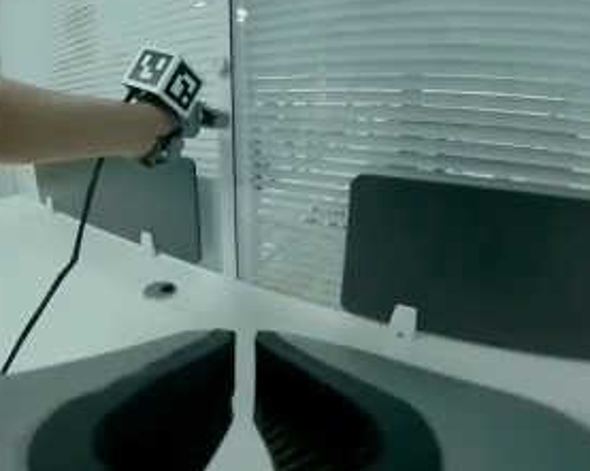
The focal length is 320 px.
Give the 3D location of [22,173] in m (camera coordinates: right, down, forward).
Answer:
(-1.086, -0.207, 0.998)

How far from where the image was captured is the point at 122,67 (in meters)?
0.61

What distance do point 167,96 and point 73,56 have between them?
2.086ft

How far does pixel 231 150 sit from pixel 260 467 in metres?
0.48

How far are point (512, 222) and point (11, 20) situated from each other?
161.1 centimetres

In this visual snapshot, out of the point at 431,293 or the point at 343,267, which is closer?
the point at 431,293

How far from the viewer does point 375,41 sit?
0.41 metres

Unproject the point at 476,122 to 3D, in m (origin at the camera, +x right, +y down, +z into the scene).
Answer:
(0.252, -0.144, 0.403)

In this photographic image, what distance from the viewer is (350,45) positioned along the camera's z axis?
16.96 inches

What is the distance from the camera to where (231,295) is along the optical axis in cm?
61.0

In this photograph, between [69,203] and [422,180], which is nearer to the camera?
[422,180]

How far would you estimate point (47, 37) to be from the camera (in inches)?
27.37

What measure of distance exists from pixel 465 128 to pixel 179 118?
1.295 ft

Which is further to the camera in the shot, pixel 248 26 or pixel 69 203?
pixel 69 203

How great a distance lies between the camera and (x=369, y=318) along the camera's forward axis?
54.5 centimetres

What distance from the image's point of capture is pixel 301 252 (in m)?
0.59

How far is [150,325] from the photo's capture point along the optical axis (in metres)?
0.52
